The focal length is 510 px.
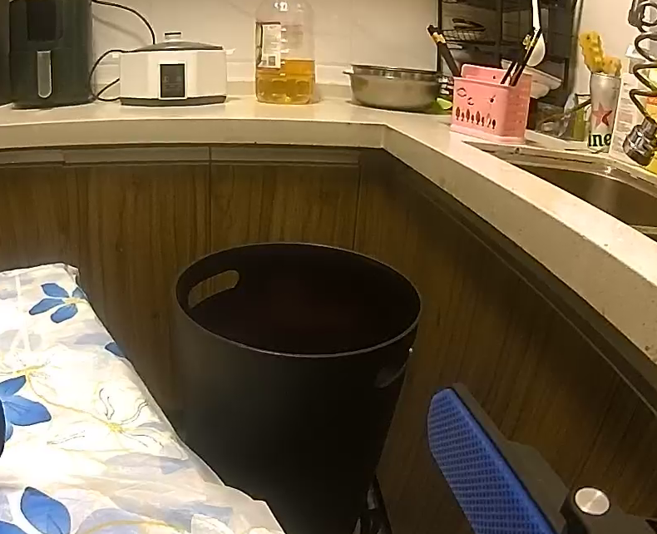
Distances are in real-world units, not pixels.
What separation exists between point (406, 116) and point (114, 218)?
2.302 feet

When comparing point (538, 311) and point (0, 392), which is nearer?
point (0, 392)

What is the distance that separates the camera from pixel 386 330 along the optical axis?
526 mm

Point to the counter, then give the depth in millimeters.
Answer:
(152,128), 889 millimeters

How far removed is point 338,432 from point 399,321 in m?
0.141

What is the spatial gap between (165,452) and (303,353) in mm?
263

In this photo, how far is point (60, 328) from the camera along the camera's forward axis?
1.620ft

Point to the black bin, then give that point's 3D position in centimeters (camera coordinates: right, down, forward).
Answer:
(293, 365), at (-2.3, 6.9, 35.7)

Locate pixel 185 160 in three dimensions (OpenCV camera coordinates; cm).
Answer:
(-27.0, -20.4, 93.8)

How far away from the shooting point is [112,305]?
1.023 metres

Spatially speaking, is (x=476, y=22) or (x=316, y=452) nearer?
(x=316, y=452)

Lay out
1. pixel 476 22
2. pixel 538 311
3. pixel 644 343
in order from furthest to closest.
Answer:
1. pixel 476 22
2. pixel 538 311
3. pixel 644 343

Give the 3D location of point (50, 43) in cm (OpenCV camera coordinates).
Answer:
(-66.2, -55.9, 104.2)

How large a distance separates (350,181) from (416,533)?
2.198 ft

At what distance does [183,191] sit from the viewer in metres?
0.959

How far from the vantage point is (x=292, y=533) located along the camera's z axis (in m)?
0.457

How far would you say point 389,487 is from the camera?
967mm

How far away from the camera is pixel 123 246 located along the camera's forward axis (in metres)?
0.976

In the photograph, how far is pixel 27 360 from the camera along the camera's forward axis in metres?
0.422
